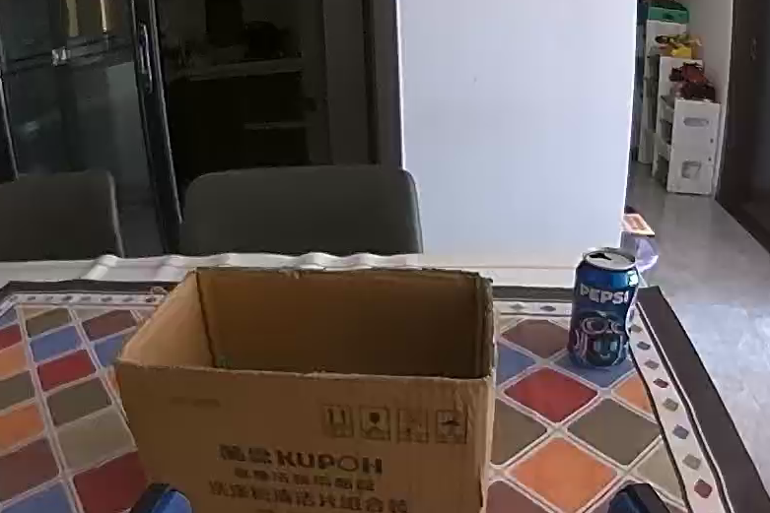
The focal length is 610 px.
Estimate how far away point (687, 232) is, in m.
2.83
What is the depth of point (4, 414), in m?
0.54
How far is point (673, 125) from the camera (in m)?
3.16
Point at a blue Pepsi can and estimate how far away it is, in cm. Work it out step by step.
Position in the image: (605, 308)
Endpoints: (594, 367), (611, 247)
Span in the image = sqrt((611 - 594)^2 + (367 - 247)^2) = 121 px
True span ≈ 11.7 cm
Distance = focal length * true span / span in the image = 610 * 11.7 / 121 = 59.0 cm
